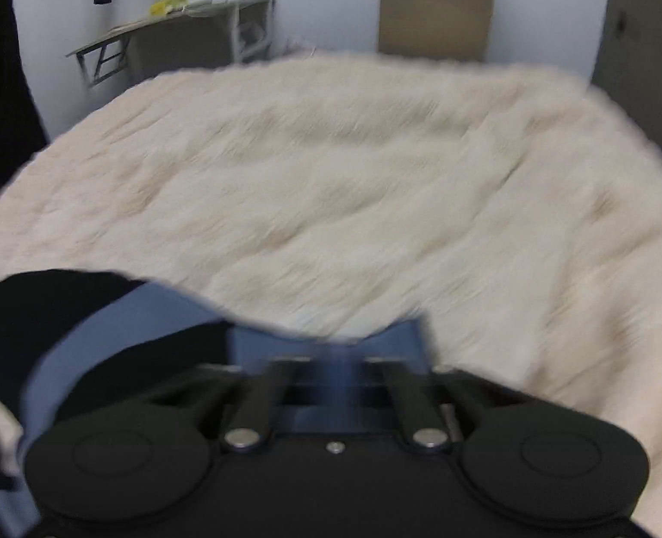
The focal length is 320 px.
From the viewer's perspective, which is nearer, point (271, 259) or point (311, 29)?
point (271, 259)

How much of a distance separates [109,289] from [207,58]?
1.617m

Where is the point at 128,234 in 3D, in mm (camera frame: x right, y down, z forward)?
(-196, -34, 266)

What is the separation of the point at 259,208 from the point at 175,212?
0.281 ft

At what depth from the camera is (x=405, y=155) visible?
32.0 centimetres

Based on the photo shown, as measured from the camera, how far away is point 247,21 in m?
1.058

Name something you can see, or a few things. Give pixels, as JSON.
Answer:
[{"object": "blue band", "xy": [128, 314]}]

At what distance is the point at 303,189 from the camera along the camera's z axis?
29.0 cm

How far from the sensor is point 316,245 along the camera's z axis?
9.84 inches

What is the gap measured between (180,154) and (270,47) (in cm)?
127.7

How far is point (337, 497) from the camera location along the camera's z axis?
4.2cm

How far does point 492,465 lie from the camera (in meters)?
0.045

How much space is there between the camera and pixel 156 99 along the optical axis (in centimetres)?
53.4

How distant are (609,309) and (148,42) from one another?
2072 mm

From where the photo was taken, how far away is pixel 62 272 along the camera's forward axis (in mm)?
236

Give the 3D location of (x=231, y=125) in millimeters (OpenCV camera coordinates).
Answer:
(-128, -182, 368)

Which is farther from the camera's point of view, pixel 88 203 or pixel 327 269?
pixel 88 203
